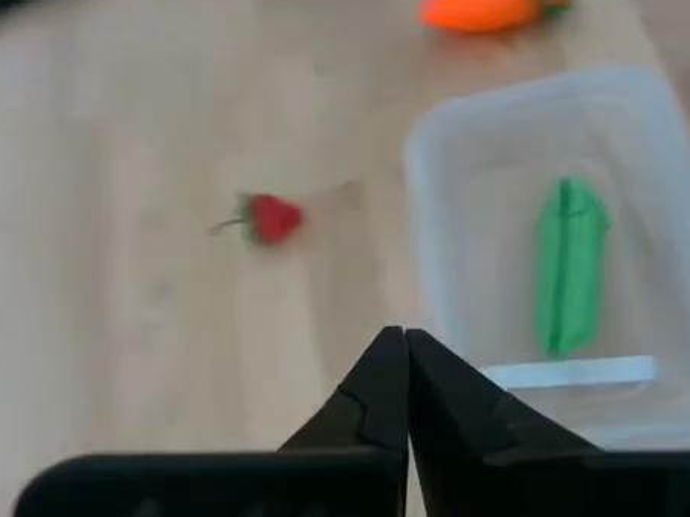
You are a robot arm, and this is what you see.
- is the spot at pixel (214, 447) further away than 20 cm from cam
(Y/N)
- Y
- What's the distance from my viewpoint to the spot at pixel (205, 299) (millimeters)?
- 318 mm
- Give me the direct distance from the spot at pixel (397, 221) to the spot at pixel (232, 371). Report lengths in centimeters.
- 13.3 cm
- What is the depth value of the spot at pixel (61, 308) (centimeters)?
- 35.0 cm
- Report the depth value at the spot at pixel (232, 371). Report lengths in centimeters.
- 29.9 cm
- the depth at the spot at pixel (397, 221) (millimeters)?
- 292 mm
